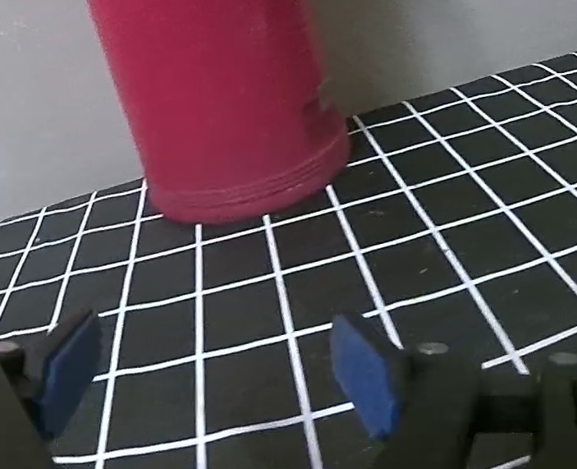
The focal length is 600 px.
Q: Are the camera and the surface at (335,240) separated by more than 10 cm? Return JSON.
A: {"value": true}
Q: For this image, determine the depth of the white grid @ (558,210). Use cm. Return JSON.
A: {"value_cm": 27.0}
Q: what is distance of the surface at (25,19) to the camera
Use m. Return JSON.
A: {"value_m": 0.383}
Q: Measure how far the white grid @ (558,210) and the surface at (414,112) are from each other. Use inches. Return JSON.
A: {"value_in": 6.5}
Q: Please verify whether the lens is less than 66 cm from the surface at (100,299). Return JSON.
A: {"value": true}
